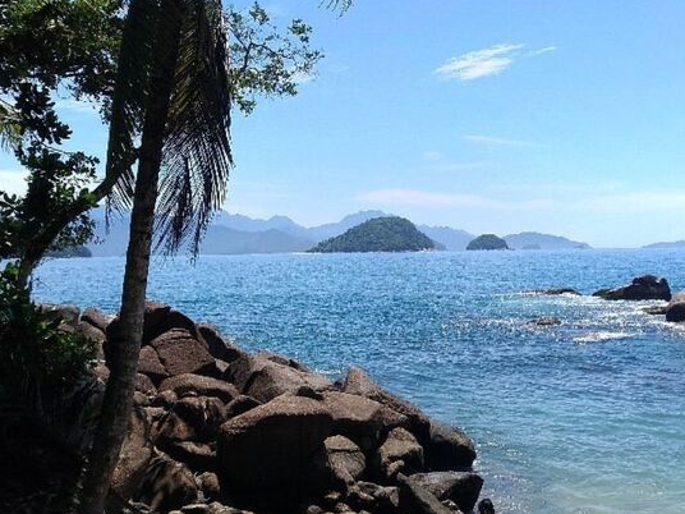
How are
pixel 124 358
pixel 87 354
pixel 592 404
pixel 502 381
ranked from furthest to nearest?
pixel 502 381 → pixel 592 404 → pixel 87 354 → pixel 124 358

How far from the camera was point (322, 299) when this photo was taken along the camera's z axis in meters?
74.1

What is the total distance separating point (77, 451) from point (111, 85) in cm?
681

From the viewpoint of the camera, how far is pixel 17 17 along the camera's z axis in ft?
39.3

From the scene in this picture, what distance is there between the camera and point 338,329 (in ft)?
152

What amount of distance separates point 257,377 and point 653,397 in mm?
15570

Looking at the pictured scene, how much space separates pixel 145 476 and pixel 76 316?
11499mm

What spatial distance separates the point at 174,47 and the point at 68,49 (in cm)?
479

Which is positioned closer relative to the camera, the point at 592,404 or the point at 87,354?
the point at 87,354

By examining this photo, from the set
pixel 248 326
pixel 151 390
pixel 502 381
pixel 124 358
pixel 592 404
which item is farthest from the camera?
pixel 248 326

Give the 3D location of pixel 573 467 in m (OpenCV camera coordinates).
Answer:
(5.59, 5.10, 16.91)

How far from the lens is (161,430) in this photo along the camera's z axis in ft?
43.7

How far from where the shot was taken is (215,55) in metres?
9.12

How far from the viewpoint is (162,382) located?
1675 cm

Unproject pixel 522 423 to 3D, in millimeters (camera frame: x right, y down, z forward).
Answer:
(5472, 5084, 21369)

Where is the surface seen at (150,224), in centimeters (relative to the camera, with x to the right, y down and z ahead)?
(-244, -41, 928)

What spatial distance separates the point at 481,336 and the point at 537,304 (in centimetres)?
2233

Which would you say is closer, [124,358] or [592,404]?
[124,358]

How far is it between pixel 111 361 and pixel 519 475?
1086cm

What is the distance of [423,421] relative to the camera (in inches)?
673

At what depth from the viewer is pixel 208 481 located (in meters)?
12.4

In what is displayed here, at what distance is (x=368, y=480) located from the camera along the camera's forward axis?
14.3 m

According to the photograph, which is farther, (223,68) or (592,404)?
(592,404)
